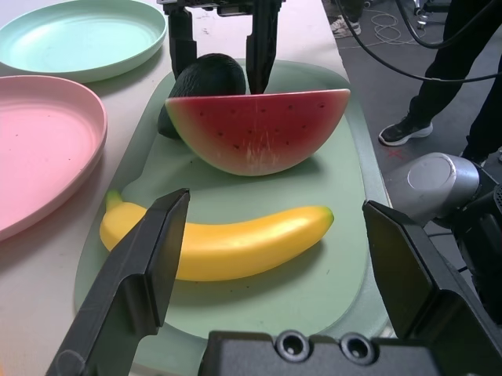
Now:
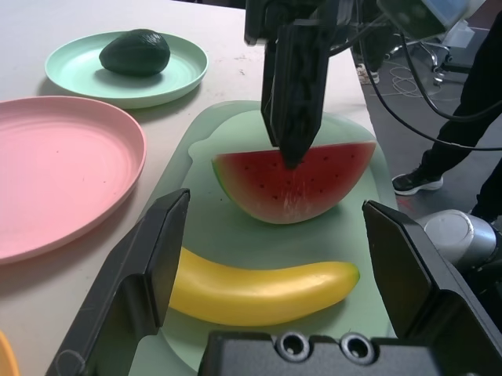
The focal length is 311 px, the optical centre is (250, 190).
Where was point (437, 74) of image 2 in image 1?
[420, 17]
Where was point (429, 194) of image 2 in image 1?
[419, 142]
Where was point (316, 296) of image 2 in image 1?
[289, 242]
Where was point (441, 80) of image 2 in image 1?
[424, 22]
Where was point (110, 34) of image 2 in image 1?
[60, 6]
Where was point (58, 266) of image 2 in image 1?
[30, 247]
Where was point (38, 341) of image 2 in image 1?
[17, 320]
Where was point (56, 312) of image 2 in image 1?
[33, 291]
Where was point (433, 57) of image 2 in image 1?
[414, 0]
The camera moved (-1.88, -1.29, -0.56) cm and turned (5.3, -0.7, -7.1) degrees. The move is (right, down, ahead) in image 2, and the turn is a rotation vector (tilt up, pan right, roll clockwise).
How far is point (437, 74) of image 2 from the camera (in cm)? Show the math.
In image 1: (420, 17)
Lens distortion: small
With the camera's turn undone = (420, 17) rotated by (-5.3, 0.7, 7.1) degrees = (435, 73)
Shift in x = 435 − 437 = -2 px, too small to triangulate
Depth by eye ≈ 219.2 cm
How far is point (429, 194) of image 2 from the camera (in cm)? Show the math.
In image 1: (419, 142)
Lens distortion: small
With the camera's turn undone = (419, 142) rotated by (-5.3, 0.7, 7.1) degrees = (426, 192)
Shift in x = 426 − 429 = -3 px, too small to triangulate
Depth by eye ≈ 138.9 cm
